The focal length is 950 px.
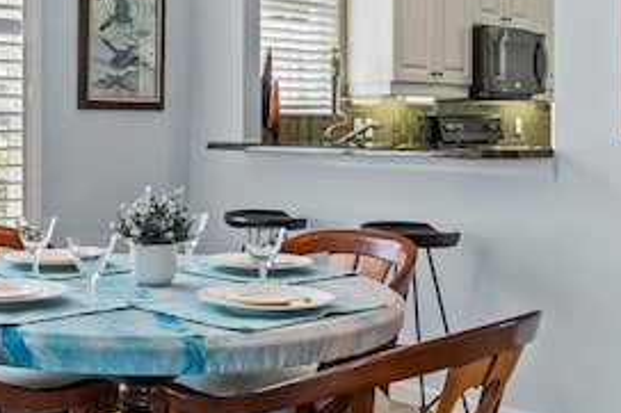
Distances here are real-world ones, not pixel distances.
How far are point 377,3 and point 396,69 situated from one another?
16.4 inches

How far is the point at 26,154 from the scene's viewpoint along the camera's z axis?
413 cm

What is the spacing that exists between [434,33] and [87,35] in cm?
250

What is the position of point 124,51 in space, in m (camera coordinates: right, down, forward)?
(-0.90, -0.76, 4.51)

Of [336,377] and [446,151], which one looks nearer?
[336,377]

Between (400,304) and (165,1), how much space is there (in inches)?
112

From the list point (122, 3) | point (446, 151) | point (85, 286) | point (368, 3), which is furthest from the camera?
point (368, 3)

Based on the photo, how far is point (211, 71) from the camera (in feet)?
15.7

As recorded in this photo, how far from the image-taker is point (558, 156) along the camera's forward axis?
3693 millimetres

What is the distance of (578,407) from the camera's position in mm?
3704

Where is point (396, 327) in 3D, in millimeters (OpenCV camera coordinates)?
(183, 265, 2201)

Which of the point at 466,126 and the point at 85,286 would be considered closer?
the point at 85,286

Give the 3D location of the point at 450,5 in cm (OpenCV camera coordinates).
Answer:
(88, -129, 617)

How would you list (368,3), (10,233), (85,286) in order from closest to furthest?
(85,286)
(10,233)
(368,3)

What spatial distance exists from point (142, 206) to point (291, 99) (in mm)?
3360

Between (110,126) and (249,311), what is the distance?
2665 mm

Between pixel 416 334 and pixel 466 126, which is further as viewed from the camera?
pixel 466 126

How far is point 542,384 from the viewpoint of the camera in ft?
12.4

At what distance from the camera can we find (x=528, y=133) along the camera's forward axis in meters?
7.64

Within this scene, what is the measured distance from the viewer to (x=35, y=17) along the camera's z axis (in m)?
4.10

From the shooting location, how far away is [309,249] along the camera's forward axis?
3.06 meters

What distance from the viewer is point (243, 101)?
15.5ft

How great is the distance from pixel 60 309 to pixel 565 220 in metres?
2.22
